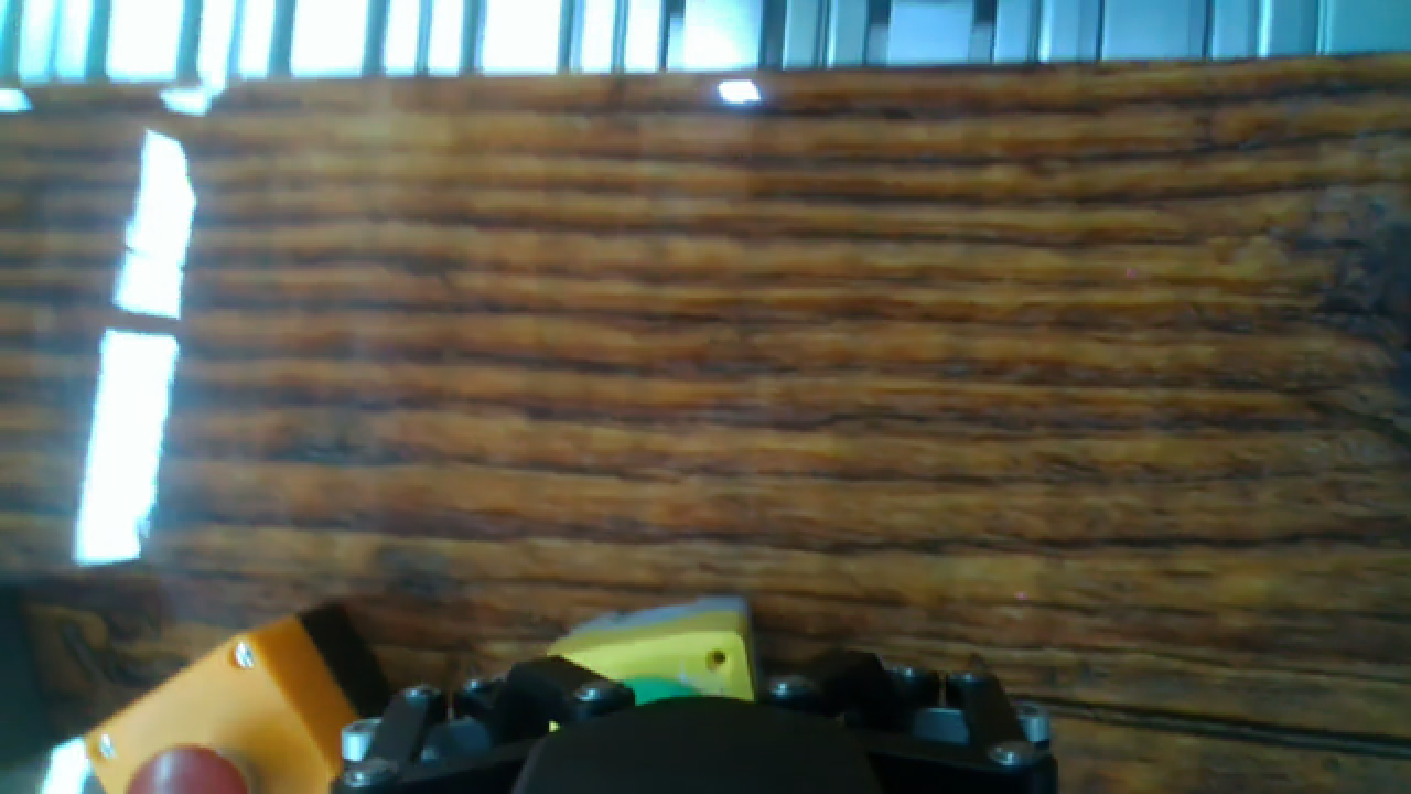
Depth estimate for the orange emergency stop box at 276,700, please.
Around 0.327m.
